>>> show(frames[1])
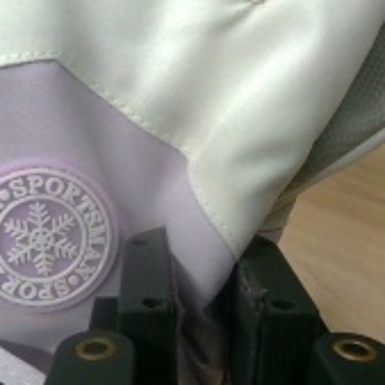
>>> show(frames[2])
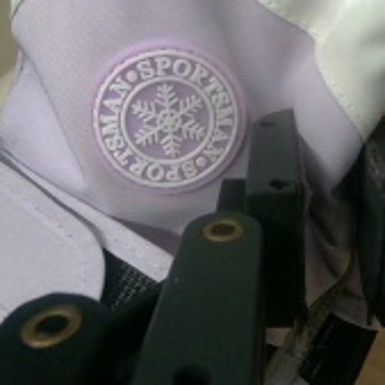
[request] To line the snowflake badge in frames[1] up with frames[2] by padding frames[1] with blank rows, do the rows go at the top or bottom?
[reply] bottom
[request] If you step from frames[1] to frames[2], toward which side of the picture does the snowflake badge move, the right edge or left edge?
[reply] right edge
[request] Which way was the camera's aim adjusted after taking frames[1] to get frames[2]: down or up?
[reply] down
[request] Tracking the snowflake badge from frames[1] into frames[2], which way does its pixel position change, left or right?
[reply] right
